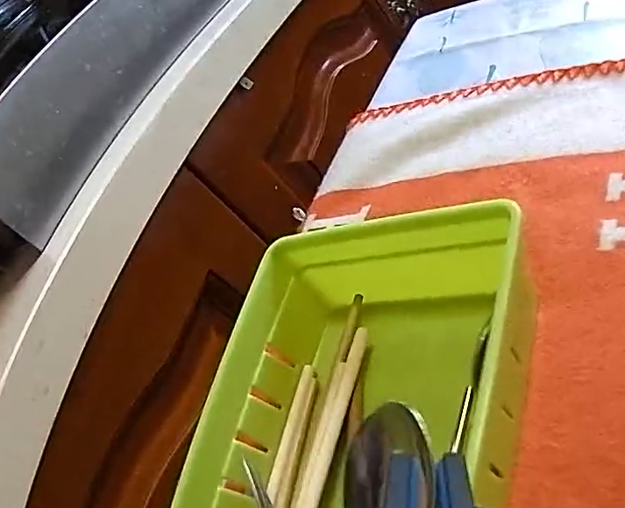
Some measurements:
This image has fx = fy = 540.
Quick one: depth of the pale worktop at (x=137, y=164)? 13 in
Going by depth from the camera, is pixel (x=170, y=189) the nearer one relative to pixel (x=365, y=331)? No
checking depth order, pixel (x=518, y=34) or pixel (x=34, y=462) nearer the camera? Pixel (x=34, y=462)
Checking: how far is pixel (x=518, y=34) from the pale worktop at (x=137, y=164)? 10 in
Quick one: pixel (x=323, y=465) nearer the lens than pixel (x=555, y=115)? Yes
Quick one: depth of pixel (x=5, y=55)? 16 in
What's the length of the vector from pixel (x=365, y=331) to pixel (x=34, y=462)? 8 in
